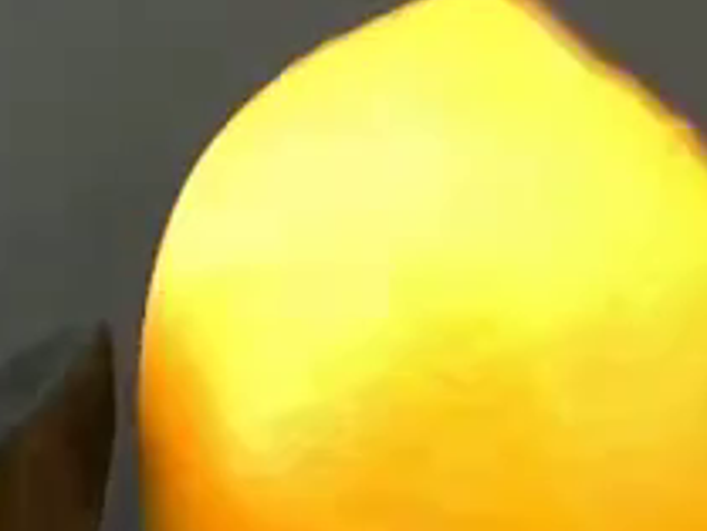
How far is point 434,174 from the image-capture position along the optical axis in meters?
0.076

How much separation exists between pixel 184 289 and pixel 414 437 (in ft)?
0.071

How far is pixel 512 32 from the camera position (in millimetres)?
83

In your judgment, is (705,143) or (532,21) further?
(705,143)

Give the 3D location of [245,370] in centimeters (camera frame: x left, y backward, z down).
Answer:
(0.8, -7.8, 0.7)

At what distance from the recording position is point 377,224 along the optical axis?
0.075m

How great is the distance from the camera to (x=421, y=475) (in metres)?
0.074

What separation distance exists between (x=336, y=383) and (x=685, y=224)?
2.7 cm

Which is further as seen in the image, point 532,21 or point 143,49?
point 143,49

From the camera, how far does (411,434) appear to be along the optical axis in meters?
0.074

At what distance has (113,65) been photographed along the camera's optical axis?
0.440 ft

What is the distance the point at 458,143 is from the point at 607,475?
0.024 metres

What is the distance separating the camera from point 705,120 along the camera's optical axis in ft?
0.427

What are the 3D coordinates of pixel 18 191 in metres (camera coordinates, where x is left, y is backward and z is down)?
(0.041, -0.133, -0.009)

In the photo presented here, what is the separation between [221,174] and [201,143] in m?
0.049

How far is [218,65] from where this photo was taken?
0.134 m

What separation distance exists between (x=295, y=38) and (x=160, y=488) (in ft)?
0.218

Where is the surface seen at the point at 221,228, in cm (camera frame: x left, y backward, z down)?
(1.0, -8.2, -0.3)

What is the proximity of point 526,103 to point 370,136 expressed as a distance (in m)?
0.011

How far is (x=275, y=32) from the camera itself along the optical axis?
5.26 inches

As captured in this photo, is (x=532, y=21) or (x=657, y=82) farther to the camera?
(x=657, y=82)
